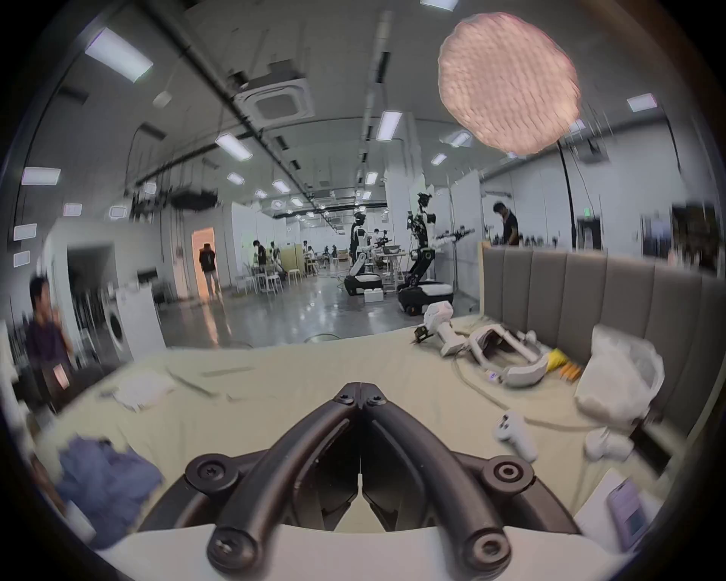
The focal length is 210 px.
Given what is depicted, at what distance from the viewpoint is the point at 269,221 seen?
6.841 metres

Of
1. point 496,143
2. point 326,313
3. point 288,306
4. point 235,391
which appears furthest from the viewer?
point 288,306

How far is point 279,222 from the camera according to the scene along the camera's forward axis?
22.525 ft

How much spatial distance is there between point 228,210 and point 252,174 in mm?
1485

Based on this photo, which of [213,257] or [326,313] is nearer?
[326,313]

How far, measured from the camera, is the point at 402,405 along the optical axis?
48.6cm

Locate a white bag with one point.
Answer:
[620,376]

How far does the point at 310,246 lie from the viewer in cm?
674.7

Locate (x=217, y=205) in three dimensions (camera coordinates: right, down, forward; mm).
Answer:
(-4875, -2846, 5726)

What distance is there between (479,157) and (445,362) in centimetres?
825.4

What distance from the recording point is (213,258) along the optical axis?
5795 mm

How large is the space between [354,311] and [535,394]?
2.748m

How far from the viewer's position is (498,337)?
2.139 feet

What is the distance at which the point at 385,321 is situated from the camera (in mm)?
2500

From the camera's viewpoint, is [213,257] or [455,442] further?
[213,257]

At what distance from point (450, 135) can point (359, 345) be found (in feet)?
24.426

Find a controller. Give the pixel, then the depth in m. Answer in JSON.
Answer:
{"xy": [515, 434], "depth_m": 0.285}

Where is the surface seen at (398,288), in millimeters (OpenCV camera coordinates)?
(475, -28, 2884)

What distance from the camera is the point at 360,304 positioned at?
3.437m

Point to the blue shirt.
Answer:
(105, 483)

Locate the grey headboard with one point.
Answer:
(589, 299)
